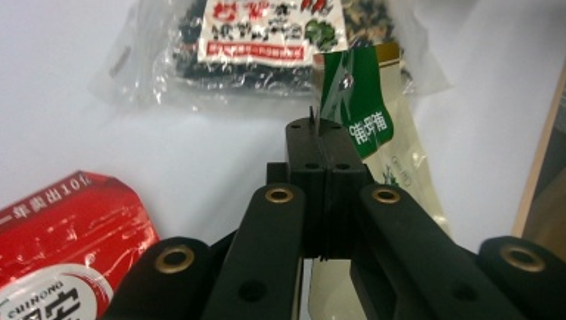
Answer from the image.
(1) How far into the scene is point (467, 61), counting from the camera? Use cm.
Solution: 29.5cm
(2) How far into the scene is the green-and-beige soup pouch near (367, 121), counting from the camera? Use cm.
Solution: 15.2cm
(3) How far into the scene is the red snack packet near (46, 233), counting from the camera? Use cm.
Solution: 19.3cm
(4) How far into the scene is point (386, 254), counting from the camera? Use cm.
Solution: 6.4cm
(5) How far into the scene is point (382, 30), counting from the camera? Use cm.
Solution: 27.8cm
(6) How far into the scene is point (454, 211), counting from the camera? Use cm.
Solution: 22.6cm
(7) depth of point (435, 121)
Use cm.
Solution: 26.2cm
